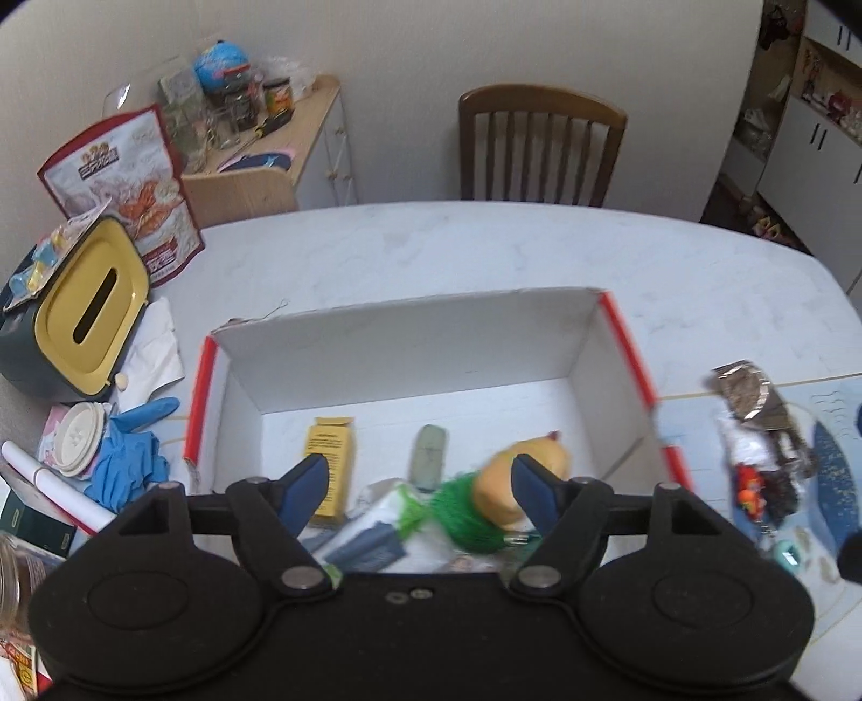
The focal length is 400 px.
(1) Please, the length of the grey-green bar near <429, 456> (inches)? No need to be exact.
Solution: 2 inches
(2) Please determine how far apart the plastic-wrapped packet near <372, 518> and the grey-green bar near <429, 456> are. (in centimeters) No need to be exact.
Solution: 7 centimeters
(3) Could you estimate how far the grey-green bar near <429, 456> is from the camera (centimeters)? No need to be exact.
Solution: 29 centimeters
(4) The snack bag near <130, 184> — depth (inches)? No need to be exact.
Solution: 13 inches
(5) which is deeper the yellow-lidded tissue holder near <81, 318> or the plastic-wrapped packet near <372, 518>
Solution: the yellow-lidded tissue holder
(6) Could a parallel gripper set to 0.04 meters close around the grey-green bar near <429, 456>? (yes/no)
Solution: yes
